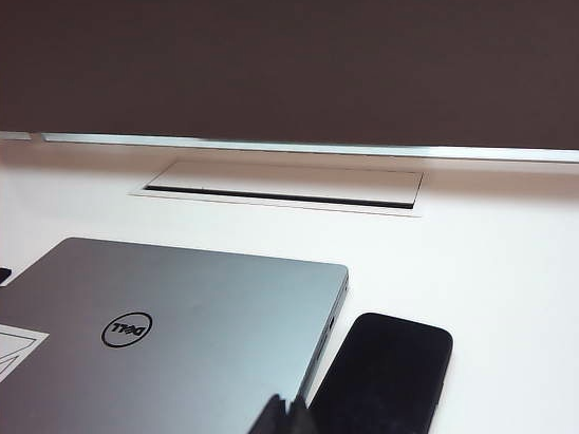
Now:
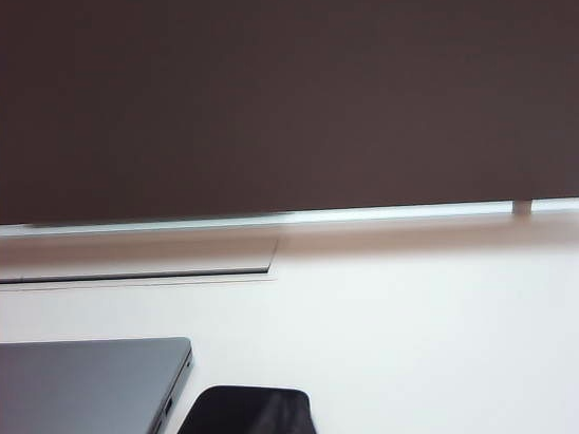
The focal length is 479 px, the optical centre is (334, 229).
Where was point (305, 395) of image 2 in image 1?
[449, 335]
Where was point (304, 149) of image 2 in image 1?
[461, 85]
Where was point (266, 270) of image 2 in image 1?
[411, 206]
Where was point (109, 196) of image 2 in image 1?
[271, 120]
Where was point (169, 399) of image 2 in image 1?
[332, 317]
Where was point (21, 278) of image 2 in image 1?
[202, 189]
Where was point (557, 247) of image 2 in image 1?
out of view
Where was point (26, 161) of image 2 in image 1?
[205, 83]
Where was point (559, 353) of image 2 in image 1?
out of view
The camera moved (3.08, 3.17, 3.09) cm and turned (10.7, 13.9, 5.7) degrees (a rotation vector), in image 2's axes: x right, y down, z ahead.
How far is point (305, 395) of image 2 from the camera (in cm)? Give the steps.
Match in image 1: (449, 335)
Lens distortion: small
Corrected for the turn = (449, 335) rotated by (-10.7, -13.9, -5.7) degrees = (348, 422)
Shift in x = 348 - 305 = 43 px
Pixels from centre = 348 - 334 = 14 px
Depth = (focal length × move right - pixels from centre × move ahead) / shift = (479 × 3.08 - 14 × 3.09) / 43 = (1475.32 - 43.26) / 43 = 1432.06 / 43 = 33.3 cm
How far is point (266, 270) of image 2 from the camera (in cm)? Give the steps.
Match in image 1: (411, 206)
Lens distortion: small
Corrected for the turn = (411, 206) rotated by (-10.7, -13.9, -5.7) degrees = (296, 294)
Shift in x = 296 - 266 = 30 px
Pixels from centre = 296 - 334 = -38 px
Depth = (focal length × move right - pixels from centre × move ahead) / shift = (479 × 3.08 - (-38) × 3.09) / 30 = (1475.32 - (-117.42)) / 30 = 1592.74 / 30 = 53.1 cm
